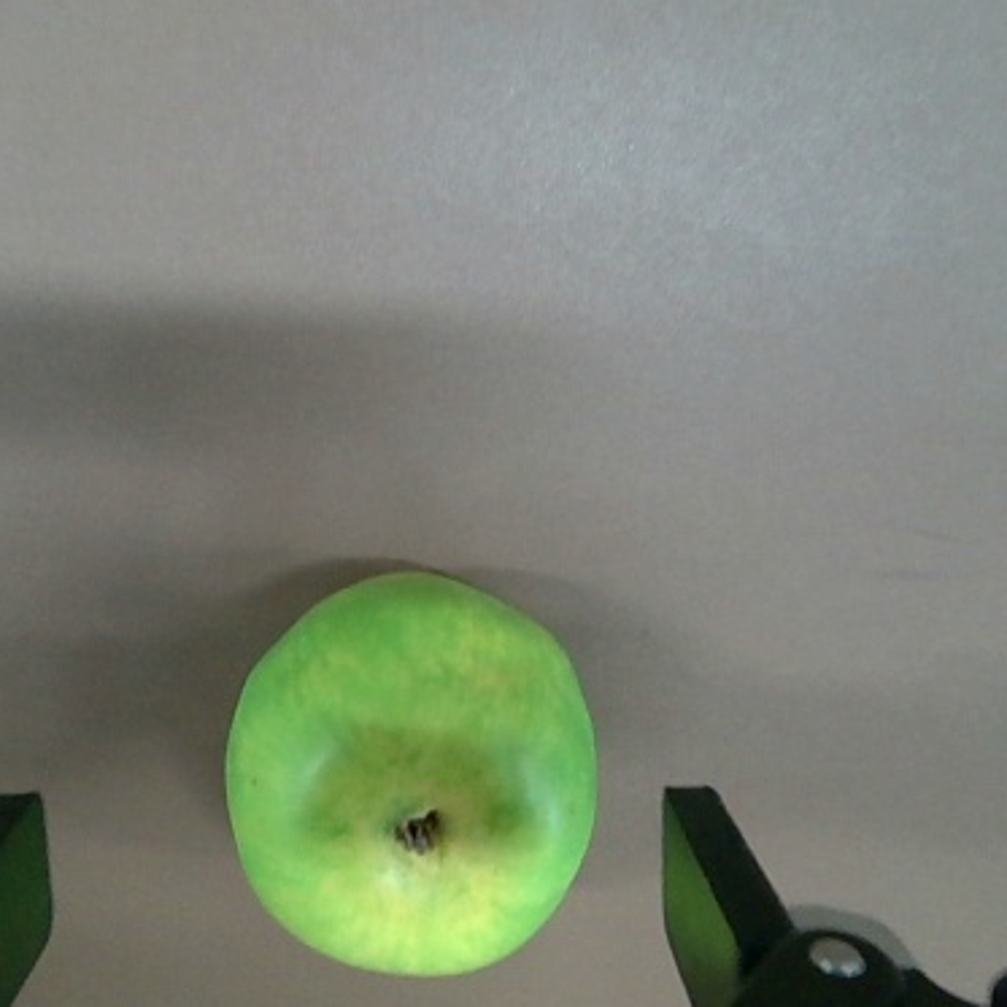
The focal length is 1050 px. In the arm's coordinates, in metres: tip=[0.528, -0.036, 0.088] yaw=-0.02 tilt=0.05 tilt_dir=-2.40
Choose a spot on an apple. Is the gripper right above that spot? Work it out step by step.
Apple: at (411, 773)
Going straight down, the gripper lands at: (369, 734)
Gap right in the image ≈ 0.008 m
Gap up in the image ≈ -0.007 m
Image right, in the arm's axes = (cos(yaw), sin(yaw)) = (cos(-0.02), sin(-0.02)) = (1.000, -0.020)
Image up, in the arm's axes = (-sin(yaw), cos(yaw)) = (0.020, 1.000)
Move = gap right · image right + gap up · image up = 0.008 · (1.000, -0.020) + (-0.007) · (0.020, 1.000) = (0.008, -0.007) m
New position = tip + move = (0.528, -0.036) + (0.008, -0.007) = (0.536, -0.043) m
Distance to move = √(0.008² + (-0.007)²) = 0.011 m
Lined up (within 0.02 m)? 0.011 < 0.02, so yes
